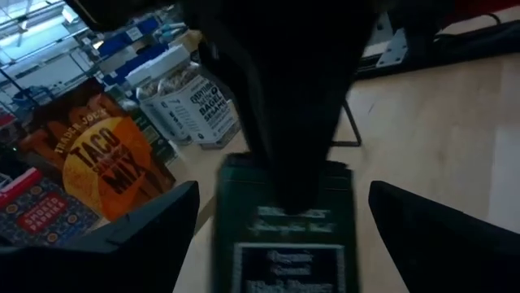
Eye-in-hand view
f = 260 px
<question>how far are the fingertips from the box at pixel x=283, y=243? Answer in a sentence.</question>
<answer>That's about 19 mm.</answer>
